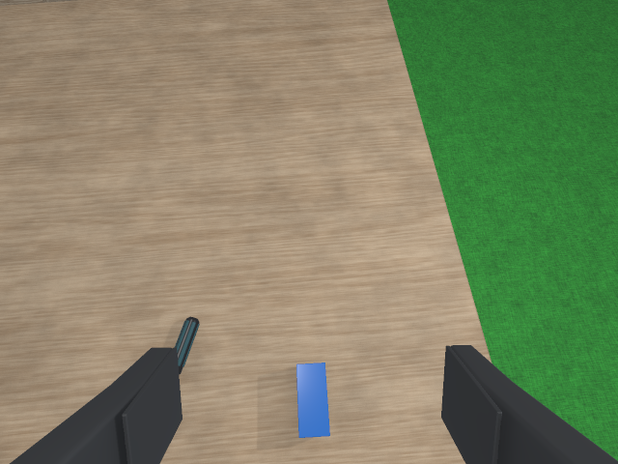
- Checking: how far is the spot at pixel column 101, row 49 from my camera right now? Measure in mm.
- The depth is 594mm.
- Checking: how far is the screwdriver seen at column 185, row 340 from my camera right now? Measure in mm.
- The depth is 374mm.
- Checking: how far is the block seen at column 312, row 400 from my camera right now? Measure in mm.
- The depth is 330mm.
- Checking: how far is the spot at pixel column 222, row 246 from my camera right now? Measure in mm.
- The depth is 436mm.
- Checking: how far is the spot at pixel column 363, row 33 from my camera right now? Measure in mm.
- The depth is 599mm.
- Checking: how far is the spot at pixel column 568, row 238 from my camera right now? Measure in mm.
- The depth is 1407mm.
